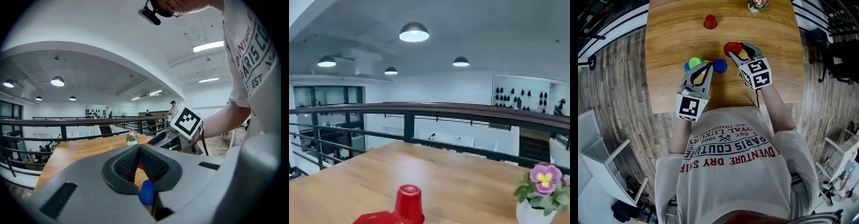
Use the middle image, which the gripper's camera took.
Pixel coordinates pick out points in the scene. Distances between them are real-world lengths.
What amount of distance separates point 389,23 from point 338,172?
15.453 ft

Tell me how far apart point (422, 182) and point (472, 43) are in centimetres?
565.0

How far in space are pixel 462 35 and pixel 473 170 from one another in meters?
5.523

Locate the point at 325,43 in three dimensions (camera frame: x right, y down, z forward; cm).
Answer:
(-303.8, -234.4, 435.4)

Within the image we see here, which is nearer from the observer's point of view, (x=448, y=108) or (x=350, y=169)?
(x=350, y=169)

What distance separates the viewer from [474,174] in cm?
54.9

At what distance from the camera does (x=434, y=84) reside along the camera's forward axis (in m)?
6.280

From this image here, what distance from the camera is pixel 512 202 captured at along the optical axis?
1.287 feet

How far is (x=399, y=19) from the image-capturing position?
4150 mm

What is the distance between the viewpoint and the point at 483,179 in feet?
1.688

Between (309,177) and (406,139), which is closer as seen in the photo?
(309,177)

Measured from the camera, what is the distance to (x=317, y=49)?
13.912ft

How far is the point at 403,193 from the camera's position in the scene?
27.3 centimetres

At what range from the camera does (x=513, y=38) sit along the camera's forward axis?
4755 mm

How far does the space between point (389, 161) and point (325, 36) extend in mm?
5216

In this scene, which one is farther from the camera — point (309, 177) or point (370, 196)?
point (309, 177)

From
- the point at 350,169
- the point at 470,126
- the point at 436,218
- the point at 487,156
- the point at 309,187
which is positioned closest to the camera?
the point at 436,218

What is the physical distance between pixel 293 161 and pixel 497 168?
255.2cm

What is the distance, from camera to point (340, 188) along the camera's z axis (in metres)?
0.366

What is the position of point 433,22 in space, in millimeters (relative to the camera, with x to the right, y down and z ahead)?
(202, -2459, 4462)

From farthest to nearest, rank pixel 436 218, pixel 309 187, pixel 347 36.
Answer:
pixel 347 36 → pixel 309 187 → pixel 436 218

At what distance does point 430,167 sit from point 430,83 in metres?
5.894

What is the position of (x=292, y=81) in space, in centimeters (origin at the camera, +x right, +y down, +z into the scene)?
(-400.1, -121.9, 385.5)
